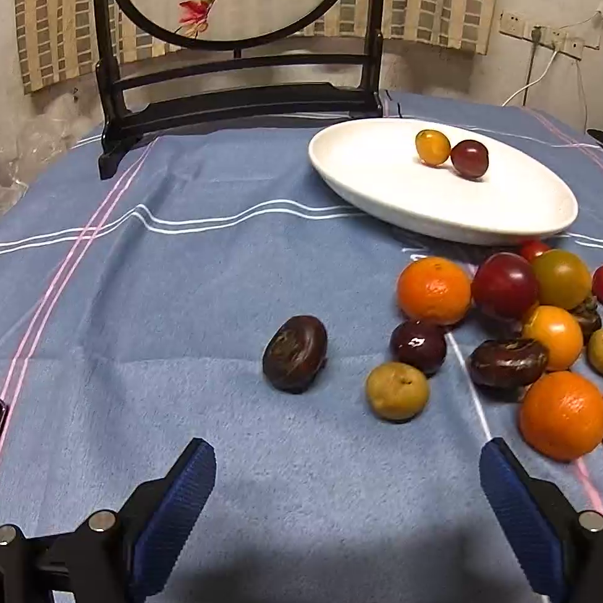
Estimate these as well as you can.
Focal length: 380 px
Operator: Which of the small orange fruit at [562, 410] or the yellow-brown round fruit at [398, 390] could be slid right, as the camera sees it, without getting any closer to the other?
Robot: The small orange fruit.
Operator: Using the usual image convention with the origin at the top-left corner, which has a greater row index: the dark red fruit at [504, 287] or the yellow-brown round fruit at [398, 390]?
Robot: The yellow-brown round fruit.
Operator: Suppose the camera faces due south. Is the small orange fruit at [562, 410] on the east or west side of the yellow-brown round fruit at [398, 390]?
Robot: West.
